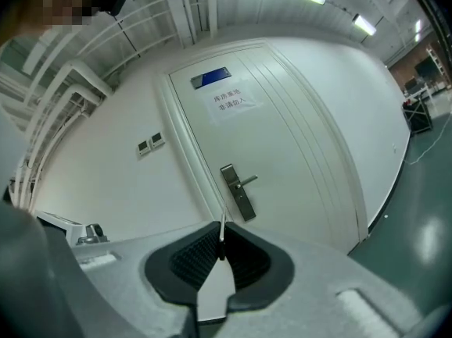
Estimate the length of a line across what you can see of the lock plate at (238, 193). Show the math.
True size ≈ 33.0 cm
Edges: (225, 165), (251, 219)
Apparent size = sqrt((251 - 225)^2 + (219 - 165)^2) = 60 px
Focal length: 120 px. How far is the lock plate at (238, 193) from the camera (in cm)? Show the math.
Distance from the camera = focal length * true size / apparent size = 120 * 33.0 / 60 = 66.0 cm
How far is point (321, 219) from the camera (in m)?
0.591
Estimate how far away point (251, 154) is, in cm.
65.7
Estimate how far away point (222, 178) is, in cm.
64.6
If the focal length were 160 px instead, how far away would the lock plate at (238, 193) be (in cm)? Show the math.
Distance from the camera = focal length * true size / apparent size = 160 * 33.0 / 60 = 88.0 cm
